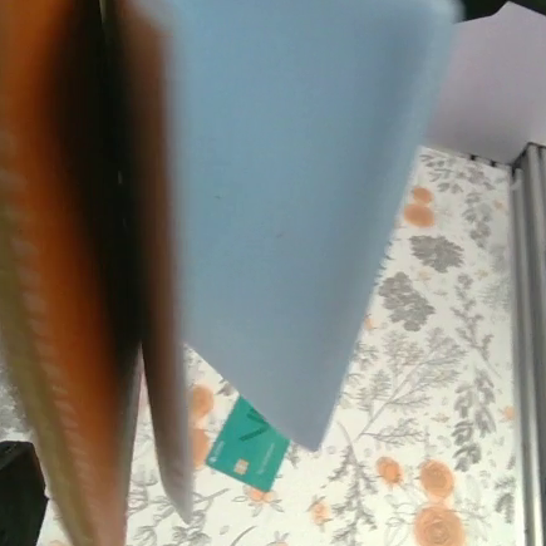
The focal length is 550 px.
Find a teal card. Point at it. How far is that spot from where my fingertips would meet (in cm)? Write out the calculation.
Where the fingertips would meet: pixel (296, 473), depth ≈ 9.5 cm
Teal card: pixel (249, 451), depth ≈ 42.2 cm
Forward = object depth − fingertip depth = 42.2 − 9.5 = 32.7 cm
Right of the fingertips ≈ -3.0 cm
Down from the fingertips ≈ 10.1 cm
Distance = √(forward² + right² + down²) = √(32.7² + (-3.0)² + 10.1²) = 34.4 cm
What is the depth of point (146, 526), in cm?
37.5
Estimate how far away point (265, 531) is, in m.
0.386
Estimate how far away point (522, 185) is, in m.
0.732
